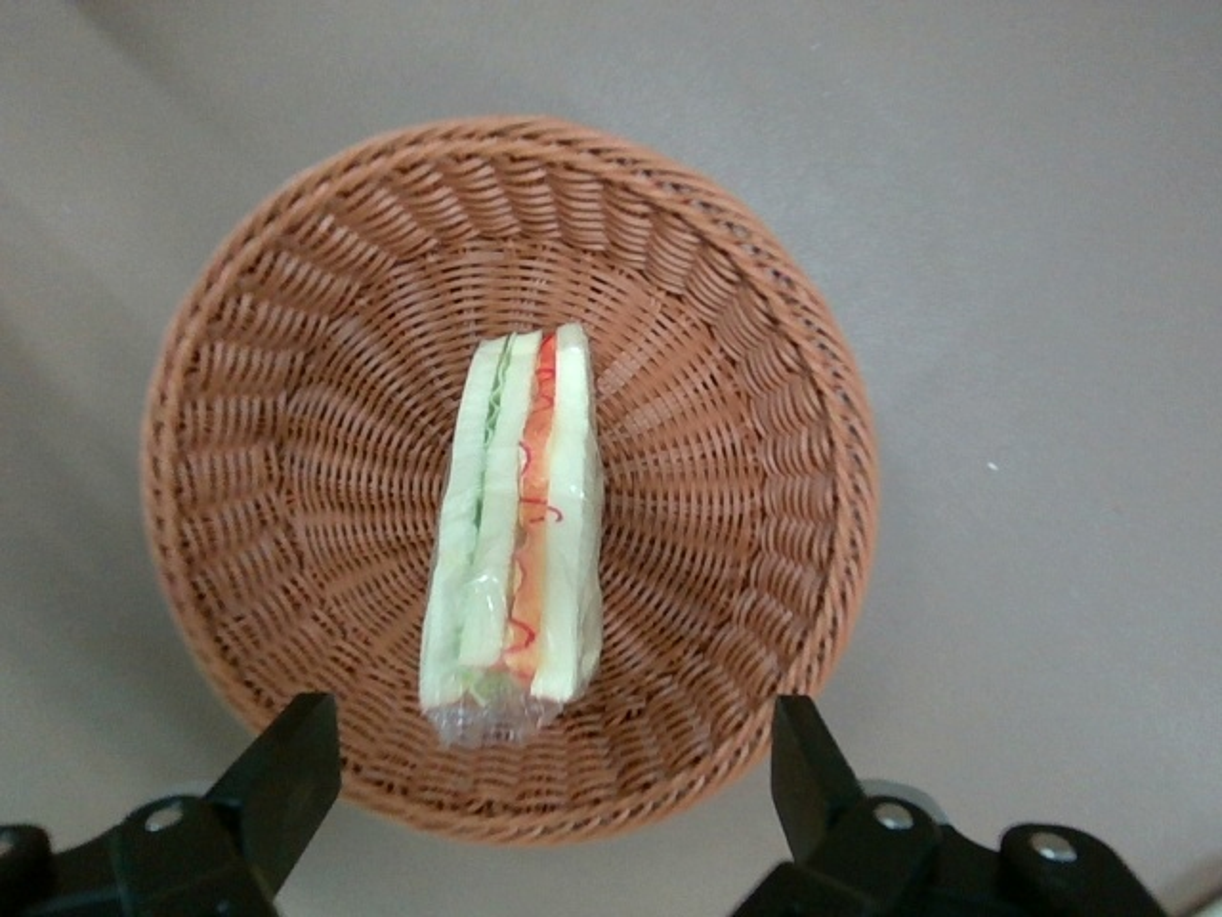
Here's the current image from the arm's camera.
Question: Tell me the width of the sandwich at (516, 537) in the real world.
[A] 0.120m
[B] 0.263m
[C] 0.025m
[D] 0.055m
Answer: D

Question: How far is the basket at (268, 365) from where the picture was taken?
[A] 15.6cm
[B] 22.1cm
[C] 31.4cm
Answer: C

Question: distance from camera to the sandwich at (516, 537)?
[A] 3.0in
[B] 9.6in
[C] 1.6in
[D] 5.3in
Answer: B

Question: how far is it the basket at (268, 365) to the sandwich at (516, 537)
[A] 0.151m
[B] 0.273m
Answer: A

